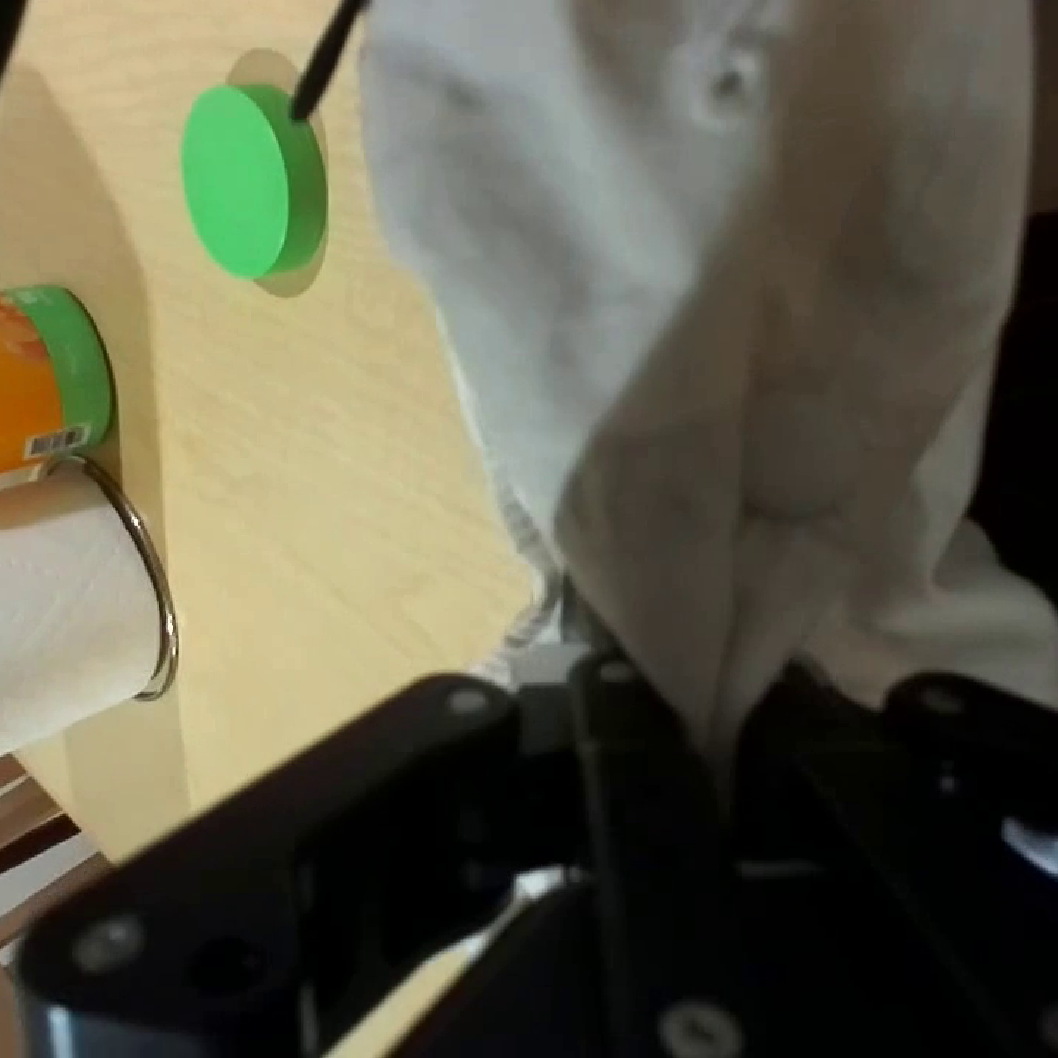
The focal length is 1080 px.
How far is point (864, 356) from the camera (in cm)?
13.3
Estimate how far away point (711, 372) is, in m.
0.126
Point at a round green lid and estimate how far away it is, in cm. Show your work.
Location: (250, 152)
Edges: (235, 86), (273, 273)
Span in the image = sqrt((273 - 235)**2 + (273 - 86)**2) = 191 px
Physical span ~ 6.6 cm
Distance from the camera = focal length * physical span / span in the image = 1080 * 6.6 / 191 = 37.3 cm
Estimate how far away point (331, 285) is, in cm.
40.9
